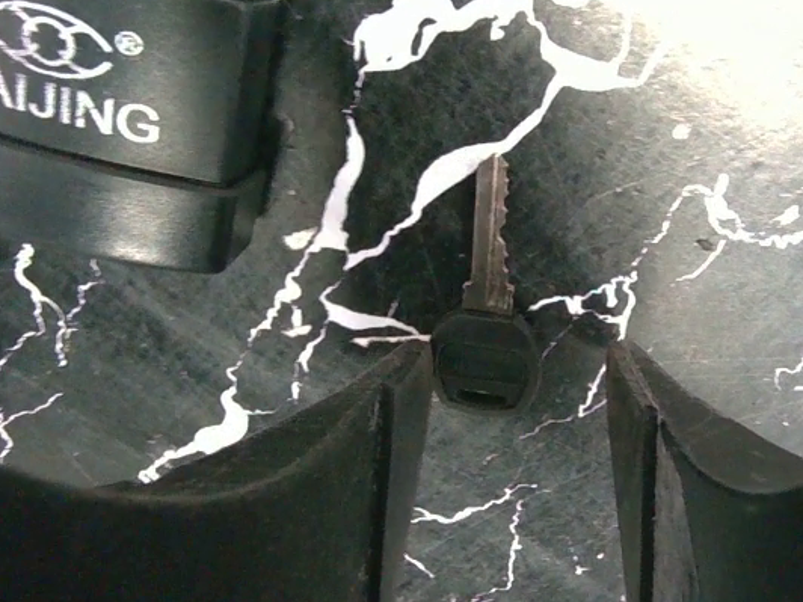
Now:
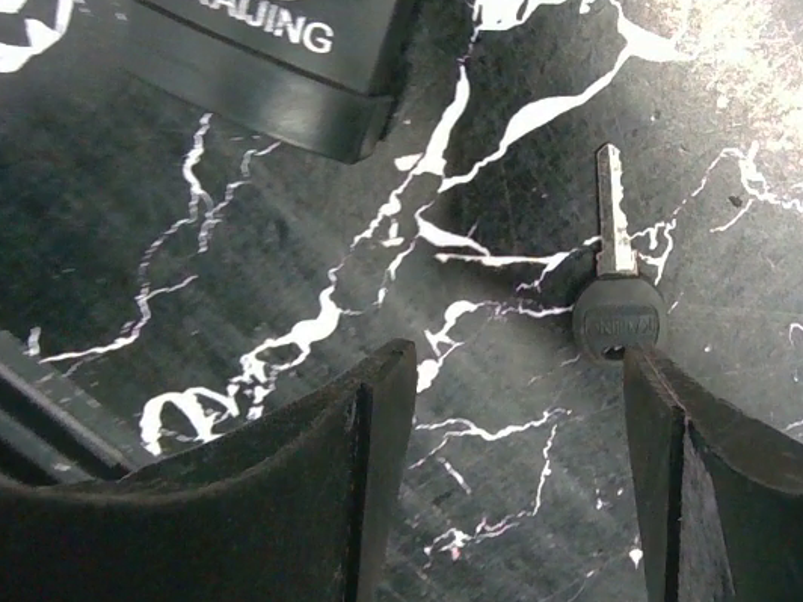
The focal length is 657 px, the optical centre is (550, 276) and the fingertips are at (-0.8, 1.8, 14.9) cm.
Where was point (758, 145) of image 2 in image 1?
[727, 178]
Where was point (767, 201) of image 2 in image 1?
[742, 240]
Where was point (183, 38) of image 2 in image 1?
out of view
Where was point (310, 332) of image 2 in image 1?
[217, 438]
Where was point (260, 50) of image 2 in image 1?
[60, 148]
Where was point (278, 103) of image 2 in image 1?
[102, 214]
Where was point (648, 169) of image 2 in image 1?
[597, 219]
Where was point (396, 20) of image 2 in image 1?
[246, 80]
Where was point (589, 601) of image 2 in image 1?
out of view
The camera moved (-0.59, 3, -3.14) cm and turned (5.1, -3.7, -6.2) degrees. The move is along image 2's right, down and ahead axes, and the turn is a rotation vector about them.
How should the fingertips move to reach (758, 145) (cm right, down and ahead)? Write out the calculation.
Match in image 1: (727, 178)
Lens distortion: small
Corrected for the turn = (727, 178) rotated by (-5.1, 3.7, 6.2) degrees = (778, 258)
Shift in y = 258 − 145 = 113 px
Pixels from centre = 258 − 276 = -18 px
Depth = (focal length × move down − pixels from centre × move ahead) / shift = (657 × 3 − (-18) × (-3.14)) / 113 = (1971 − 56.52) / 113 = 1914.48 / 113 = 16.9 cm
Right of the camera = (x − centre x) × depth / focal length = (758 − 550) × 16.9 / 657 = 5.4 cm
Down from the camera = (y − centre y) × depth / focal length = (145 − 276) × 16.9 / 657 = -3.4 cm
Offset = (right, down, depth) − fingertips = (5.4, -3.4, 16.9) − (-0.8, 1.8, 14.9) = (6.2, -5.2, 2.0) cm
Would the fingertips close on that exact spot? no
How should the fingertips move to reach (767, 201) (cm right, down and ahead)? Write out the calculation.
Match in image 1: (742, 240)
Lens distortion: small
Corrected for the turn = (742, 240) rotated by (-5.1, 3.7, 6.2) degrees = (789, 322)
Shift in y = 322 − 201 = 121 px
Pixels from centre = 322 − 276 = 46 px
Depth = (focal length × move down − pixels from centre × move ahead) / shift = (657 × 3 − 46 × (-3.14)) / 121 = (1971 − (-144.44)) / 121 = 2115.44 / 121 = 17.5 cm
Right of the camera = (x − centre x) × depth / focal length = (767 − 550) × 17.5 / 657 = 5.8 cm
Down from the camera = (y − centre y) × depth / focal length = (201 − 276) × 17.5 / 657 = -2.0 cm
Offset = (right, down, depth) − fingertips = (5.8, -2.0, 17.5) − (-0.8, 1.8, 14.9) = (6.6, -3.8, 2.6) cm
Would the fingertips close on that exact spot? no
